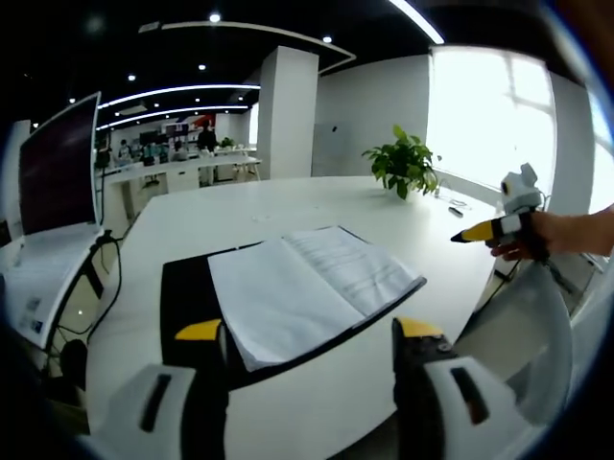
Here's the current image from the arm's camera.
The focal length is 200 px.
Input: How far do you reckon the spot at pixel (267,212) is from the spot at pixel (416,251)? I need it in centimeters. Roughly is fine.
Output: 50
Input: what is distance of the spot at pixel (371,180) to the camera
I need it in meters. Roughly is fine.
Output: 1.46
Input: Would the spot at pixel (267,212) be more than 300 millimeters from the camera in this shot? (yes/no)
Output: yes
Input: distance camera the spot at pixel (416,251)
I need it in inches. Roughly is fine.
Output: 19
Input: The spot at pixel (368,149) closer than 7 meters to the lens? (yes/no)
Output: yes
